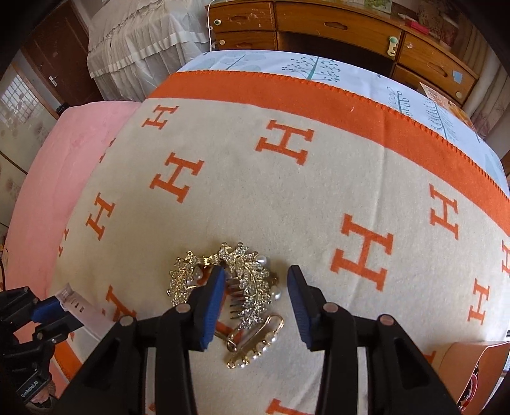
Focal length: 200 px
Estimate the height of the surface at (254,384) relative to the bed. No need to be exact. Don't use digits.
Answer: Zero centimetres
